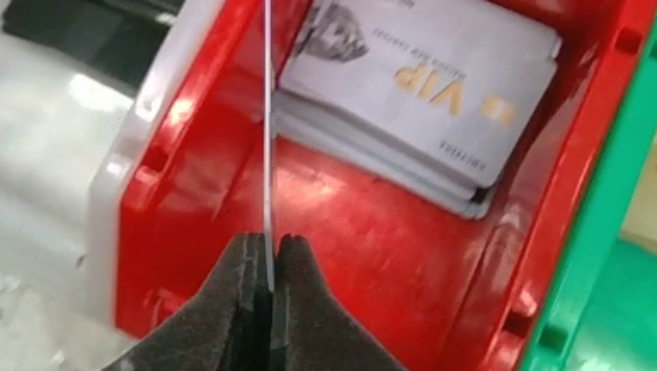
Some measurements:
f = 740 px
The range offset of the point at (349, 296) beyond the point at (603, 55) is 6.5 centimetres.
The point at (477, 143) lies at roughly 26.9 centimetres from the camera.
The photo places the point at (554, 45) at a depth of 27.7 centimetres.
